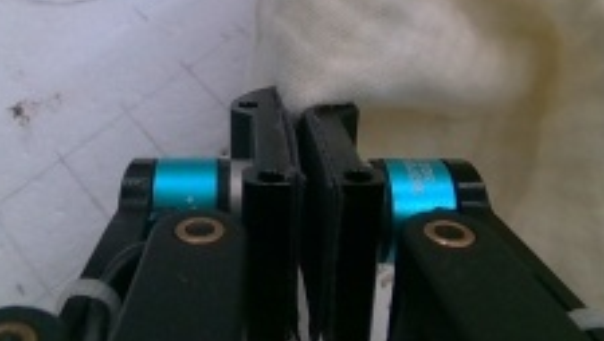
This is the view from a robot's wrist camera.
Input: Seen from the camera, which is farther off, point (148, 216) or point (157, 132)?
Output: Point (157, 132).
Input: For this image, determine the depth of the cloth @ (575, 17). Round it.
Output: 5 inches.
Input: I'm trying to tell which is farther from the camera, point (229, 189) or point (460, 92).
Output: Point (460, 92).
Input: What is the depth value of point (342, 79)? Round it.
Output: 4 inches.
Input: Tell me the distance from the viewpoint to point (71, 84). Round it.
Output: 6 inches.
Input: Depth of point (377, 1) from the viewer? Round it.
Output: 5 inches.
Input: how far away is the cloth @ (575, 17) from point (71, 84)
Round it.
Output: 5 inches.
Input: Estimate the real-world distance between point (342, 79) and point (148, 216). Round it.
Output: 2 inches.
